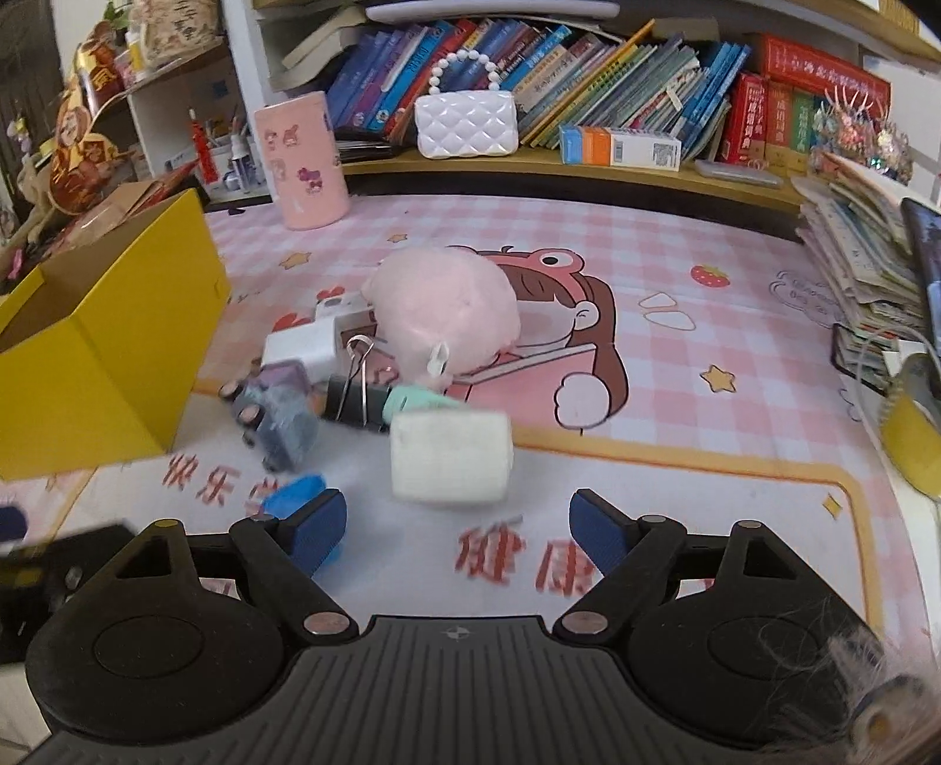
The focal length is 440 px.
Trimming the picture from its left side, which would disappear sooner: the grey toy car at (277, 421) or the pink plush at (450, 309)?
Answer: The grey toy car.
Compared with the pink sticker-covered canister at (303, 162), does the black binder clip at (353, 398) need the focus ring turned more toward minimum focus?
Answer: Yes.
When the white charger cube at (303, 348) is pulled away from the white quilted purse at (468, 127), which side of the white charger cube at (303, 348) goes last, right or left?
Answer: Right.
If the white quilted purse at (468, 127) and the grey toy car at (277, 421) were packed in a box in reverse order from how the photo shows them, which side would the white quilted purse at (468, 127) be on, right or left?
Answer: Left.
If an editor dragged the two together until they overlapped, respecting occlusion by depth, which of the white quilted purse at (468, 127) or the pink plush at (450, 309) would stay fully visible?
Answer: The pink plush.
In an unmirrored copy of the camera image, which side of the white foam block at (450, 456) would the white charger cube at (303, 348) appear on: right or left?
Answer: Left.
